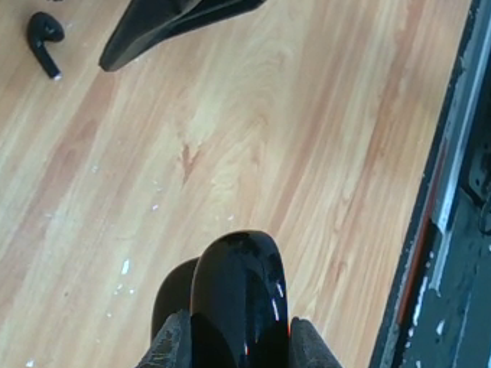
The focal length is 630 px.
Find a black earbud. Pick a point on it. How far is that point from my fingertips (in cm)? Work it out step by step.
Where the fingertips would meet: pixel (243, 330), depth ≈ 14.9 cm
Black earbud: pixel (45, 31), depth ≈ 30.3 cm
Ahead = object depth − fingertip depth = 30.3 − 14.9 = 15.4 cm
Right of the fingertips ≈ -9.8 cm
Down from the fingertips ≈ -12.8 cm
Total distance = √(ahead² + right² + down²) = √(15.4² + (-9.8)² + (-12.8)²) = 22.3 cm
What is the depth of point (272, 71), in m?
0.416
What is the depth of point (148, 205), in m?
0.348
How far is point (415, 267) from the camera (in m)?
0.513
